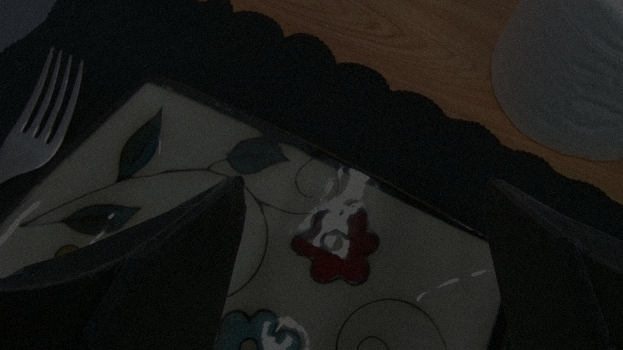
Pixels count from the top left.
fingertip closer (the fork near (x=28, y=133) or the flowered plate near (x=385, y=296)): The flowered plate.
